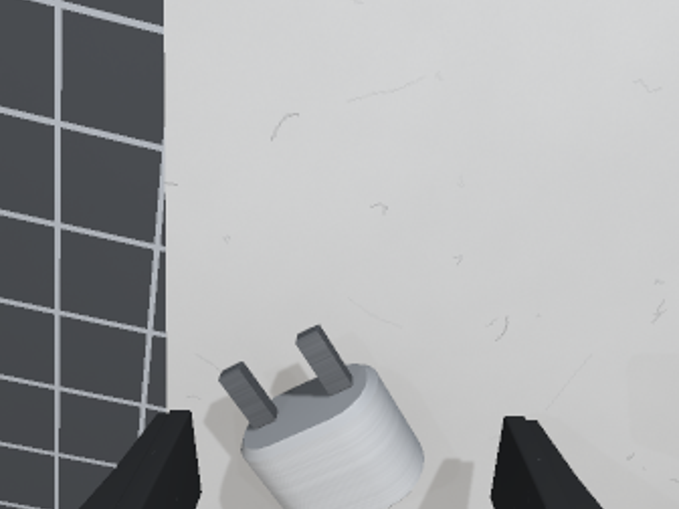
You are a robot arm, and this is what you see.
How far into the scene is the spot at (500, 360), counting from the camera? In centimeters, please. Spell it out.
thirteen centimetres
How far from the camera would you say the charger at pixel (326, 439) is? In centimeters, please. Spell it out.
eleven centimetres
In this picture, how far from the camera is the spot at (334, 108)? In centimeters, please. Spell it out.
eleven centimetres
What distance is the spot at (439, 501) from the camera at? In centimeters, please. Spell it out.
fourteen centimetres
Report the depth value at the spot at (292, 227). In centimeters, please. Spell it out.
twelve centimetres
